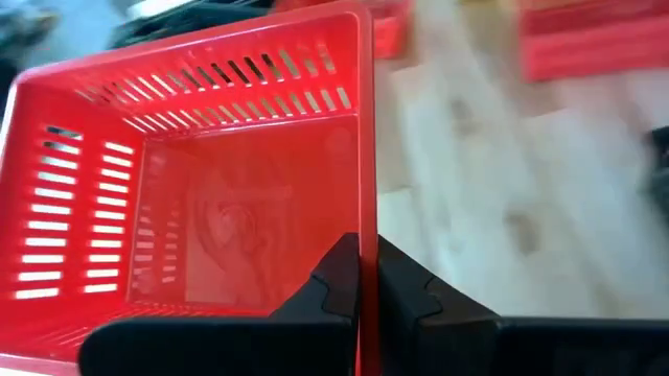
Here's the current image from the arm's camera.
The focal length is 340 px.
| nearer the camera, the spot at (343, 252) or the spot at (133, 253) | the spot at (343, 252) |
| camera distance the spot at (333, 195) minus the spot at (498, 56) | -17.4 cm |
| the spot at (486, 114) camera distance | 30.9 cm |
